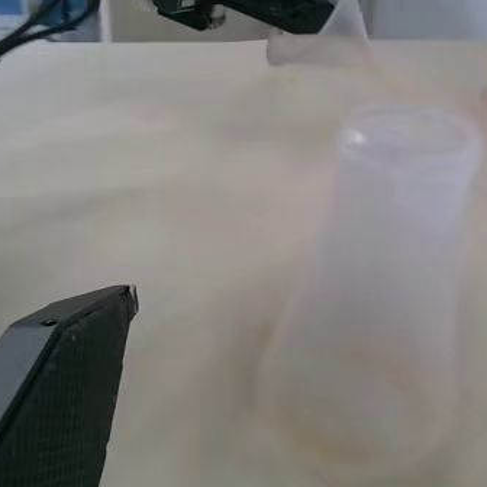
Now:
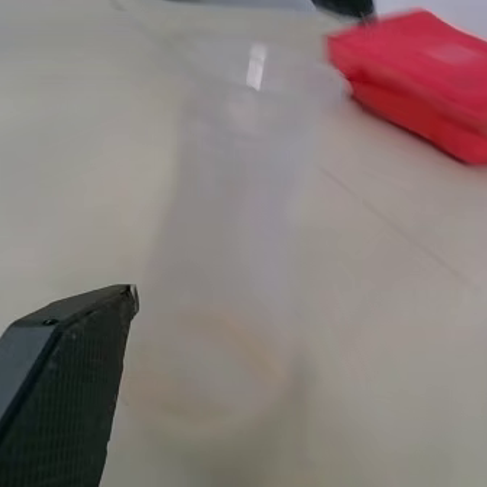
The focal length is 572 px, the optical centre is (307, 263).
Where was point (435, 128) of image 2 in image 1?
out of view
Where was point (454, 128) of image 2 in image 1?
out of view
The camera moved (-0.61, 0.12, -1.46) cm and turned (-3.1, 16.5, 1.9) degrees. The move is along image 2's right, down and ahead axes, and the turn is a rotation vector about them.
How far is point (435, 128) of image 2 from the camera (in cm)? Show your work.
In image 1: out of view, so can't triangulate
Depth ≈ 60.1 cm
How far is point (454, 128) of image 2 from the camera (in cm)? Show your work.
In image 1: out of view, so can't triangulate
Depth ≈ 59.0 cm
